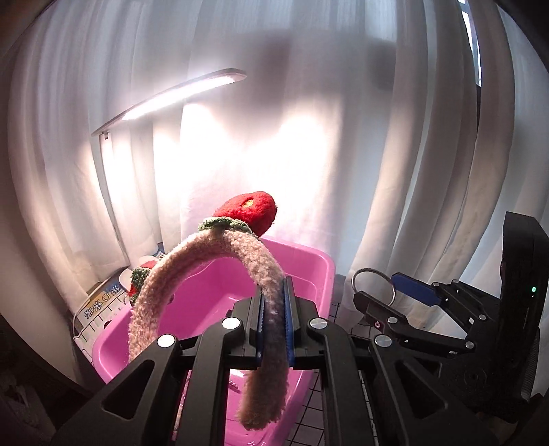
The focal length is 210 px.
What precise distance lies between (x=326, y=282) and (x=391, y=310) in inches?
7.08

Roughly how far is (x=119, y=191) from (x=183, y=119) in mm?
253

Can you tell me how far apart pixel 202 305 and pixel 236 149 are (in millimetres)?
325

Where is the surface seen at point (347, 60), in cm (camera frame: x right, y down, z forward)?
(10.4, -24.0, 21.5)

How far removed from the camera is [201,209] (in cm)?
38.7

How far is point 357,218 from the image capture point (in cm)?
34.6

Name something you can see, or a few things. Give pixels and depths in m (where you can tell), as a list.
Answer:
- fuzzy pink headband [213,250]: 0.132 m
- printed box [100,305]
- pink plastic bin [302,261]: 0.384 m
- bangle [374,278]
- lit white desk lamp [172,96]: 0.212 m

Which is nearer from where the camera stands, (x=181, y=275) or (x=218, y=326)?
(x=218, y=326)

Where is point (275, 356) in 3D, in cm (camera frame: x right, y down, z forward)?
(0.0, 5.9, 8.5)

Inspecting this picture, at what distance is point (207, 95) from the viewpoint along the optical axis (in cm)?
28.3

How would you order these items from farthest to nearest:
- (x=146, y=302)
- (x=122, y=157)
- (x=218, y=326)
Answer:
(x=122, y=157)
(x=146, y=302)
(x=218, y=326)

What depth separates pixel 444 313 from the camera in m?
0.34

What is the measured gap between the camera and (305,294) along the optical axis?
0.41 m

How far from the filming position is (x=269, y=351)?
8.7cm

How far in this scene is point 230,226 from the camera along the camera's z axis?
135 millimetres

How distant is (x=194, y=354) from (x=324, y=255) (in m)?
0.32

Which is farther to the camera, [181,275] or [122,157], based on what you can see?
[122,157]

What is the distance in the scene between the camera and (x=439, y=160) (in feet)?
0.78
